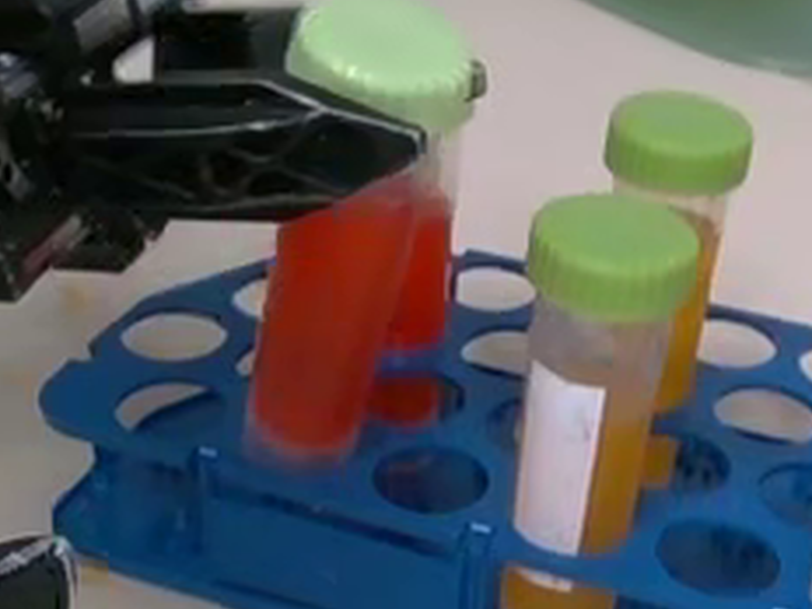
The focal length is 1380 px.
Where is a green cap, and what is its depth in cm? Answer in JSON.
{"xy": [610, 253], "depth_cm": 25.6}
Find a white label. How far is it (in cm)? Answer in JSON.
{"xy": [565, 411], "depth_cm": 27.5}
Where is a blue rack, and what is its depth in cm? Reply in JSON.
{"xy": [379, 551], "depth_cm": 32.5}
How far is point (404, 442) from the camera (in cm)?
34.0
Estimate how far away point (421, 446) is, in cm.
33.9
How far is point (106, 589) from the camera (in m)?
0.358
